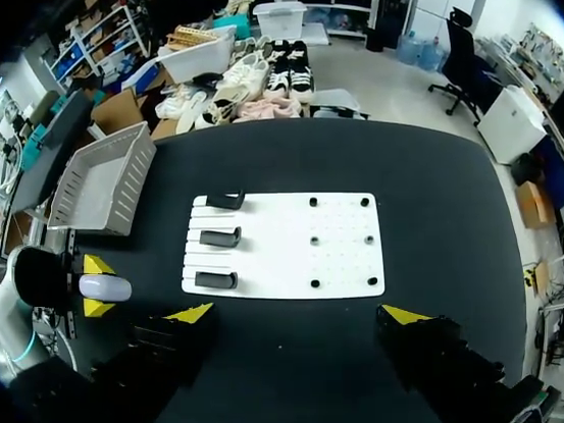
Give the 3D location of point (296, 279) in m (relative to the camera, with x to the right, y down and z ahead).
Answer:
(0.019, 0.093, 0.282)

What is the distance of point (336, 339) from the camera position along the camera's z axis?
0.815 feet

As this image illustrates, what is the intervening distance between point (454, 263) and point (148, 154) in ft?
2.096

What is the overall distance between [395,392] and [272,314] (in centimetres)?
22.9

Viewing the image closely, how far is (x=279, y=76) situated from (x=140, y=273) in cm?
84.9

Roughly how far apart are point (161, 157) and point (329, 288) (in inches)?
17.07

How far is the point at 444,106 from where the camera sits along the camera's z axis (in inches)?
59.68

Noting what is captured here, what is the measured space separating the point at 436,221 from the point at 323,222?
203 mm

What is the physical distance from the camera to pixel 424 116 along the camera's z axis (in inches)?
57.19

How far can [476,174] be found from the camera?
33.4cm

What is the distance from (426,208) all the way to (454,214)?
0.215 ft

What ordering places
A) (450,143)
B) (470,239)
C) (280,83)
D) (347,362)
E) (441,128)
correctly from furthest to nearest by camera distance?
(441,128), (280,83), (450,143), (470,239), (347,362)

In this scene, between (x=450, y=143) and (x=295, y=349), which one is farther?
(x=450, y=143)

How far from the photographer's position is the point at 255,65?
821mm

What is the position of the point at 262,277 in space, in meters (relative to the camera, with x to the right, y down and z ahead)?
(-0.028, 0.091, 0.288)

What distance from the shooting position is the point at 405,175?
343mm

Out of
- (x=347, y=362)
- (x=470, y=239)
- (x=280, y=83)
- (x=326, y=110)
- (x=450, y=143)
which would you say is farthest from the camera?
(x=326, y=110)

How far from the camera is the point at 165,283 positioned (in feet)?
0.995

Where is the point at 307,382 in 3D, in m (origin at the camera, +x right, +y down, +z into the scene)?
(0.031, 0.235, 0.226)

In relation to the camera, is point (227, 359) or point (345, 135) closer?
point (227, 359)

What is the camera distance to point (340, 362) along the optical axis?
0.767 ft

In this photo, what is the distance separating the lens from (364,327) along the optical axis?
0.251 meters
